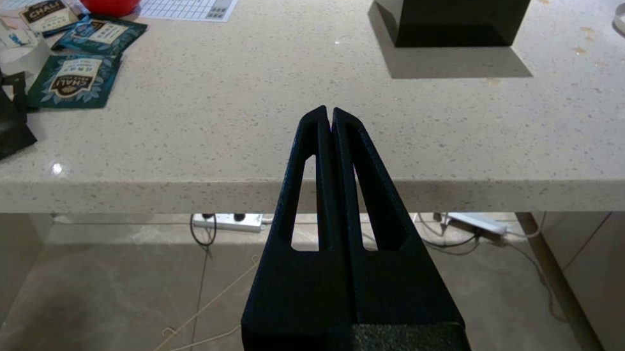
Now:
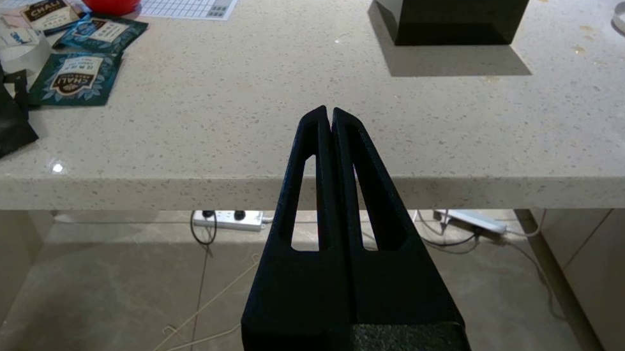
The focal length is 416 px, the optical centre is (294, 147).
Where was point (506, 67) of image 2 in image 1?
[507, 69]
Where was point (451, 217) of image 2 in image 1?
[451, 218]
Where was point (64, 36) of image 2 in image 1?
[63, 37]
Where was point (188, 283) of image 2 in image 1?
[188, 284]
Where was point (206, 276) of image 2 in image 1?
[206, 277]
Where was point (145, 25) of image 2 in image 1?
[145, 26]
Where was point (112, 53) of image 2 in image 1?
[111, 55]
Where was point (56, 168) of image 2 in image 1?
[54, 171]
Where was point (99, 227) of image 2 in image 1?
[98, 228]
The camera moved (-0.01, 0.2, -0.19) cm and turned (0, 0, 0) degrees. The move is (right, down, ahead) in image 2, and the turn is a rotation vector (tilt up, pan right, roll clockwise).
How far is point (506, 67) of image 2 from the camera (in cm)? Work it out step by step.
Same point in image 1: (507, 69)
Lens distortion: small
Without the rotation = (507, 69) rotated by (0, 0, 0) degrees = (507, 69)
Shift in y = 69 - 67 = 2 px, too small to triangulate
Depth by eye ≈ 43.2 cm
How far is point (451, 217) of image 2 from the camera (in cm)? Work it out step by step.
Same point in image 1: (451, 218)
Lens distortion: small
Without the rotation = (451, 218) rotated by (0, 0, 0) degrees = (451, 218)
Shift in y = 218 - 217 = 1 px, too small to triangulate
Depth by eye ≈ 131.9 cm
